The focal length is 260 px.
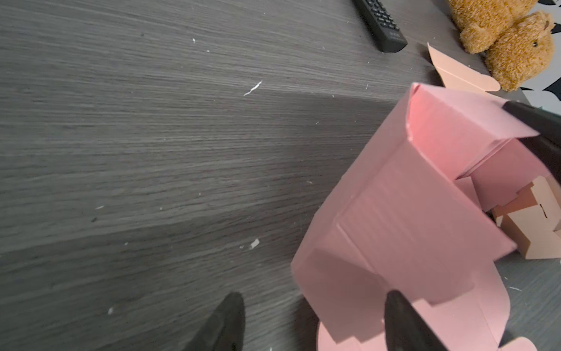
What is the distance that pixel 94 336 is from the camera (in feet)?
0.420

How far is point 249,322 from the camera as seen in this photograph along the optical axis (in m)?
0.151

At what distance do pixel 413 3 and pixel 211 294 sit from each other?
1.819 feet

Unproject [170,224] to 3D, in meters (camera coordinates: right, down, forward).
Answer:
(-0.059, 0.025, 0.155)

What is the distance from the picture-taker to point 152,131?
0.170 meters

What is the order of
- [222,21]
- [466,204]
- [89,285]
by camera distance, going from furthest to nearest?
[222,21] → [89,285] → [466,204]

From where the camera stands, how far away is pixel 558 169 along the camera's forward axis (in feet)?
0.348

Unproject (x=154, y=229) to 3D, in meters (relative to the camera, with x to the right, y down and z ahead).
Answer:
(-0.066, 0.026, 0.151)

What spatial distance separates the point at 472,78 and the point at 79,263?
0.559 m

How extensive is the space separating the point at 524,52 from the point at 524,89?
0.700 ft

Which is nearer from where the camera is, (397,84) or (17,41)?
(17,41)

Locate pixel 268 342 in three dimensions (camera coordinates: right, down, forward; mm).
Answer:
(-5, 86, 150)

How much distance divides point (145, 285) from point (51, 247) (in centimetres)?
4.3

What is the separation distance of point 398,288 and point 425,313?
0.406 feet

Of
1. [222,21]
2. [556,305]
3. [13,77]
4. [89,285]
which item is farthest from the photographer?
[556,305]

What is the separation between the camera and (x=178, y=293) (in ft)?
0.473

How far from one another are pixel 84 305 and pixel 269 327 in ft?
0.289

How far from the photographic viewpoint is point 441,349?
0.063 m

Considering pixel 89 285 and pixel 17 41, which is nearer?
pixel 89 285

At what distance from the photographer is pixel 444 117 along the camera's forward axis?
97 millimetres

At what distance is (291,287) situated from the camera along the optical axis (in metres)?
0.166

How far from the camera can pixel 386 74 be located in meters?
0.307

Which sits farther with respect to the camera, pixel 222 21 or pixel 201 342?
pixel 222 21
